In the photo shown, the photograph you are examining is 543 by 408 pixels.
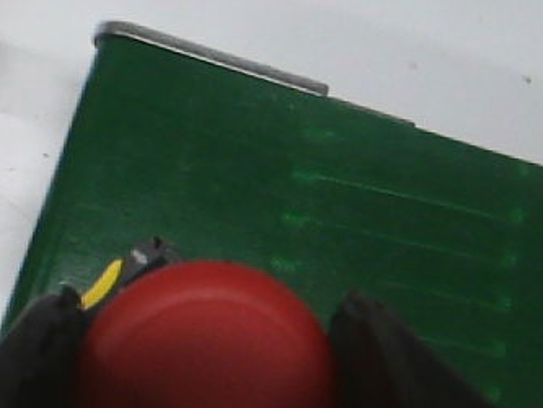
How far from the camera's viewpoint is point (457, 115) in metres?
0.363

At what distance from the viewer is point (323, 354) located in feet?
0.383

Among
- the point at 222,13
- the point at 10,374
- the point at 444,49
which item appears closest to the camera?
the point at 10,374

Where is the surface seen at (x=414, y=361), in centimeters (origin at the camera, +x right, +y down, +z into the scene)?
(1.8, 2.0, 10.3)

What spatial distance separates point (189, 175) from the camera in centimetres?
25.4

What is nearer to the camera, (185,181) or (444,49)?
(185,181)

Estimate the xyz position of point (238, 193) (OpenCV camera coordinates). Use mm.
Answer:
(-10, -3, 257)

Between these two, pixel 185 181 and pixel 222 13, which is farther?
pixel 222 13

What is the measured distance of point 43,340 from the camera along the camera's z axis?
0.104m

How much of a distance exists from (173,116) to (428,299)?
0.101 meters

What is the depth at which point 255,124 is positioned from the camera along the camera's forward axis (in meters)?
0.263

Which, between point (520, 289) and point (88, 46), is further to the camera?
point (88, 46)

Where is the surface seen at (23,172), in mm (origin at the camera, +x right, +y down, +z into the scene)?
(-98, -12, 309)

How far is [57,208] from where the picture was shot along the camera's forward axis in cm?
24.3

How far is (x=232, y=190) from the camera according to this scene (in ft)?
0.840

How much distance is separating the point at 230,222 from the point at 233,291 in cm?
14.0

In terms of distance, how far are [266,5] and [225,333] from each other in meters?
0.264

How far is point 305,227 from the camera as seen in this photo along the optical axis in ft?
0.852

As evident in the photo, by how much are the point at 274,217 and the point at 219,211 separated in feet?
0.060

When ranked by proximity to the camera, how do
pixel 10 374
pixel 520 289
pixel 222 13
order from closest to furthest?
pixel 10 374, pixel 520 289, pixel 222 13

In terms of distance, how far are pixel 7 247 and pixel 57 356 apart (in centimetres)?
20.9

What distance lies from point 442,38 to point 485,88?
3.0 centimetres

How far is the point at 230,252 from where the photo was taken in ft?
0.825
